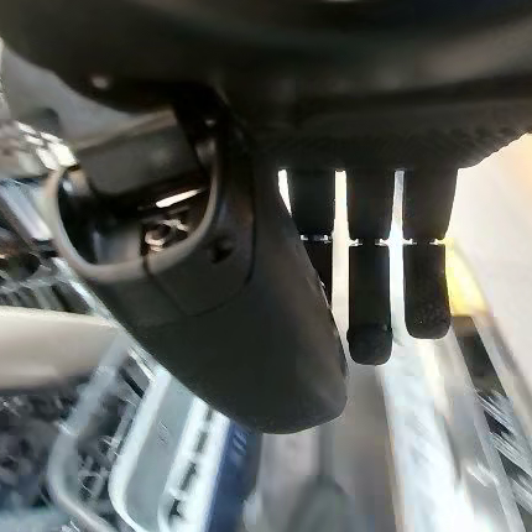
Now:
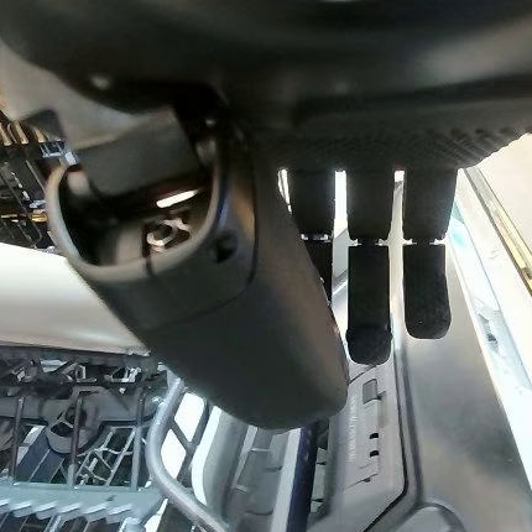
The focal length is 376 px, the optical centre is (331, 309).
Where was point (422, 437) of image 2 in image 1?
hidden
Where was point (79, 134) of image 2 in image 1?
on the gripper
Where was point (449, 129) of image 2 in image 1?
on the gripper
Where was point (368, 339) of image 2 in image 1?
on the gripper
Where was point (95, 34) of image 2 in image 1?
on the gripper
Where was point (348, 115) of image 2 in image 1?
on the gripper
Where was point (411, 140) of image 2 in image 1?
on the gripper
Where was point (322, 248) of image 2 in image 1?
on the gripper
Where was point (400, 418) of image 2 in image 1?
hidden
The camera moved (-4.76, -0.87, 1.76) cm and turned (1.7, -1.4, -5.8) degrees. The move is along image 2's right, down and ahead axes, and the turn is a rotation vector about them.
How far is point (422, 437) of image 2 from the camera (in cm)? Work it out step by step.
Same point in image 1: hidden, so can't triangulate
Depth by eye ≈ 17.5 cm
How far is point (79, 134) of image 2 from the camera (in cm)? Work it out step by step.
Same point in image 1: it moves with the camera, so can't triangulate
Depth by eye ≈ 4.7 cm
